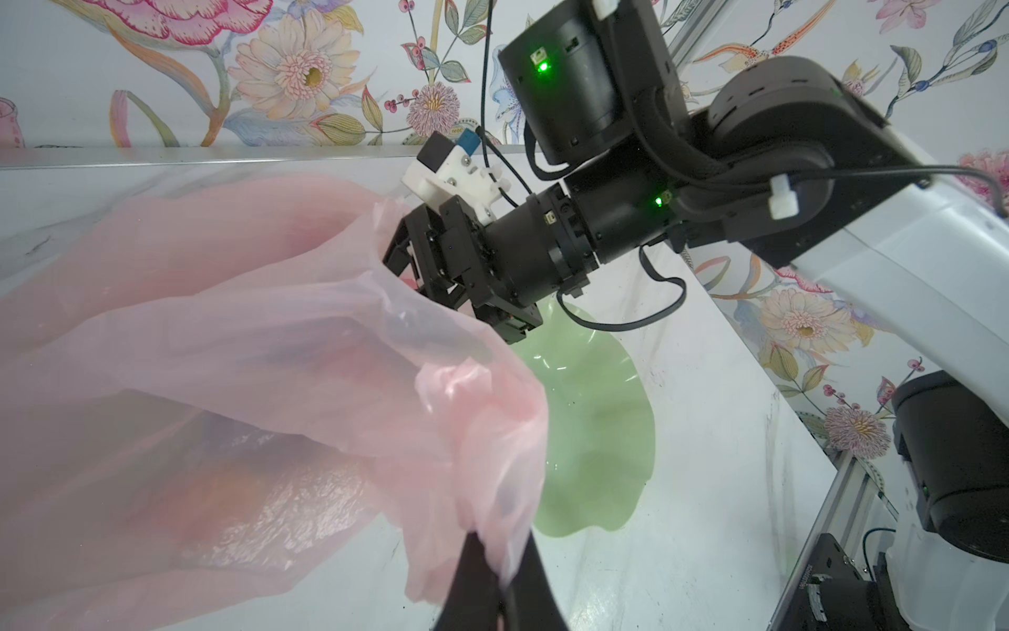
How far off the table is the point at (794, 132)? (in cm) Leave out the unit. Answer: 32.9
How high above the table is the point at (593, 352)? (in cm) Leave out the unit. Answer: 4.3
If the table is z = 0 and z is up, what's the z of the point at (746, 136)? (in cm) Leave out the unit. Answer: 31.8
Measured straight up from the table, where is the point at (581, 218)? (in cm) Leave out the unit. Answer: 24.4
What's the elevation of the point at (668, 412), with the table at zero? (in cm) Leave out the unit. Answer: 0.0
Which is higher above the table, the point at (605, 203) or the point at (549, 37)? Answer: point at (549, 37)
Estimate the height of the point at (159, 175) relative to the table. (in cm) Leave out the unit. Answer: 0.0
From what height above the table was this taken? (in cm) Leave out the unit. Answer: 35.8
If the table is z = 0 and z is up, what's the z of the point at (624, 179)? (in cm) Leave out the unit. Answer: 26.9
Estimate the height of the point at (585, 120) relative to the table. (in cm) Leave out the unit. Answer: 28.4
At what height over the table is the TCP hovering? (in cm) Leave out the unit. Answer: 26.0
